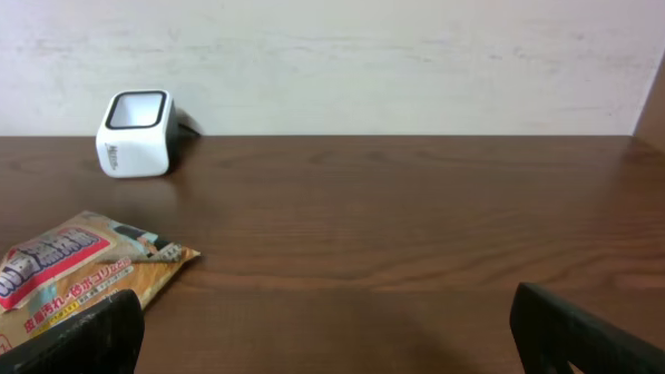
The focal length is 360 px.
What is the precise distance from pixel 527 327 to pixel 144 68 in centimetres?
60.8

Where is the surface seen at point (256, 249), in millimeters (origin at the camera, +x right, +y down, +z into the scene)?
(-75, 62, 356)

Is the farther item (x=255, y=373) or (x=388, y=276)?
(x=388, y=276)

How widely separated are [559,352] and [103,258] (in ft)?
0.973

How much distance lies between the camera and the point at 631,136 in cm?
60.7

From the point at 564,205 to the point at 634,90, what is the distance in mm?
323

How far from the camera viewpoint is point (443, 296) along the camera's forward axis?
30.8 centimetres

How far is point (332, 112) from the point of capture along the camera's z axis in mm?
593

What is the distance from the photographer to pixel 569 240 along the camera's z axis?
0.375 meters

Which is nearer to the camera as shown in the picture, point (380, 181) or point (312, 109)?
point (380, 181)

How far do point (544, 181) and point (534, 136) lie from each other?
0.157m

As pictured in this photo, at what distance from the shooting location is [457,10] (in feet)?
1.722

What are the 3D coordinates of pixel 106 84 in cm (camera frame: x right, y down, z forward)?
(-35.6, -16.2, 55.4)

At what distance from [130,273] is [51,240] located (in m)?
0.060

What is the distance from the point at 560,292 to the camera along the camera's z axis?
12.36 inches

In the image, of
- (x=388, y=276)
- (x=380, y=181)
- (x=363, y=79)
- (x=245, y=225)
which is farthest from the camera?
(x=363, y=79)

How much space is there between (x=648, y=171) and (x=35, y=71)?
0.910 m

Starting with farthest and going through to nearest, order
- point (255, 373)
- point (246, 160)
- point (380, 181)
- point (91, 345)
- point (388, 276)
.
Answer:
point (246, 160)
point (380, 181)
point (388, 276)
point (255, 373)
point (91, 345)

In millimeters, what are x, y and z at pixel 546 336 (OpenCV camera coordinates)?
(48, 34, 82)

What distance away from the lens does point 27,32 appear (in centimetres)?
51.4

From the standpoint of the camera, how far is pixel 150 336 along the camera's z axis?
26.8cm

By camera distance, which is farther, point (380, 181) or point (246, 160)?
point (246, 160)

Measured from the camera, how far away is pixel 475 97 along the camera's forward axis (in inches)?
23.22
